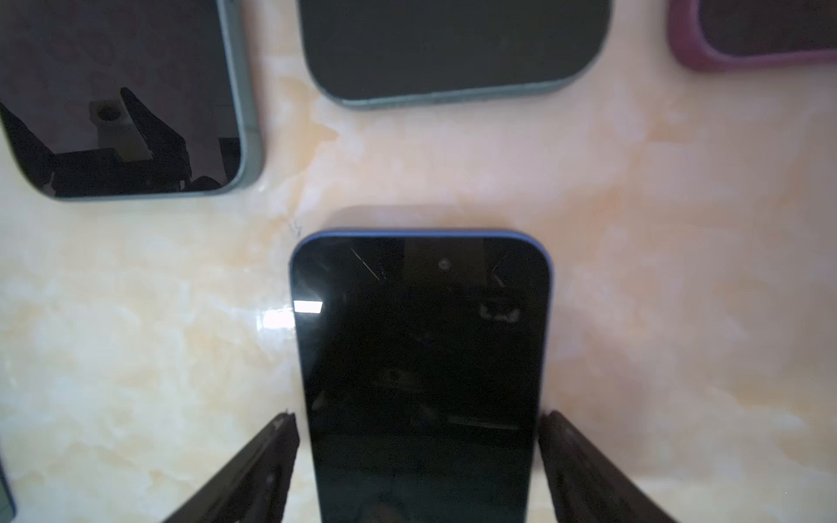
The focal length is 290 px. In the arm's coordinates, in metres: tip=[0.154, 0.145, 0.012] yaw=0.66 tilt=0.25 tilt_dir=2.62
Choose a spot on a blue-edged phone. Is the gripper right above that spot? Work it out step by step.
Blue-edged phone: pixel (421, 362)
Where the gripper would land: (412, 429)
Offset right in the image ≈ 0.003 m
Offset up in the image ≈ 0.025 m
Image right, in the arm's axes = (cos(yaw), sin(yaw)) = (cos(0.66), sin(0.66)) = (0.790, 0.613)
Image up, in the arm's axes = (-sin(yaw), cos(yaw)) = (-0.613, 0.790)
Move = offset right × image right + offset up × image up = 0.003 × (0.790, 0.613) + 0.025 × (-0.613, 0.790) = (-0.013, 0.022) m
Target = tip + move = (0.154, 0.145) + (-0.013, 0.022) = (0.141, 0.167) m
Distance to move = √((-0.013)² + 0.022²) = 0.026 m
Lined up (within 0.02 m)? 0.026 ≥ 0.02, so no
